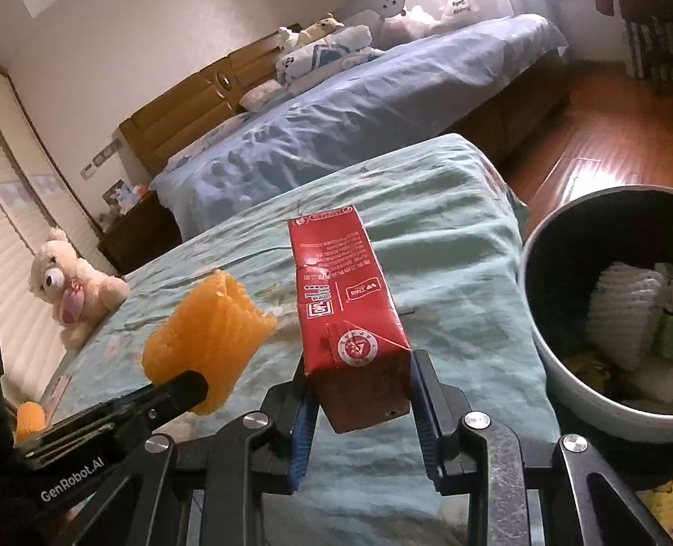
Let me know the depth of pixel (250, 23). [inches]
87.9
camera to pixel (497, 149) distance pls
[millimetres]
1019
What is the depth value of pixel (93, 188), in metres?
1.992
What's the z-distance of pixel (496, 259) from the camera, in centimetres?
19.0
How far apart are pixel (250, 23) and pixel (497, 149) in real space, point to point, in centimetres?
248.2
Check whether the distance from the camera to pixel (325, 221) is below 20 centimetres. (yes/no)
Yes.
